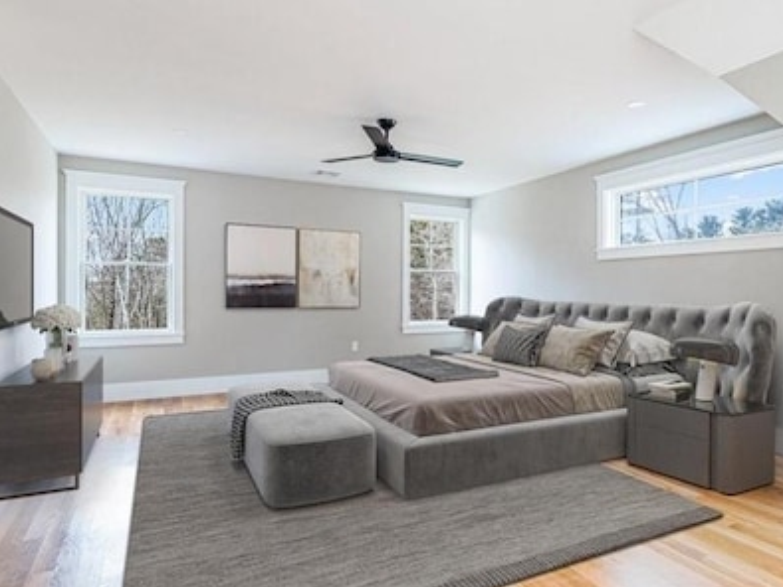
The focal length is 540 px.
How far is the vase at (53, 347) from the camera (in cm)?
368.9
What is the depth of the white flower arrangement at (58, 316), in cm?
366.3
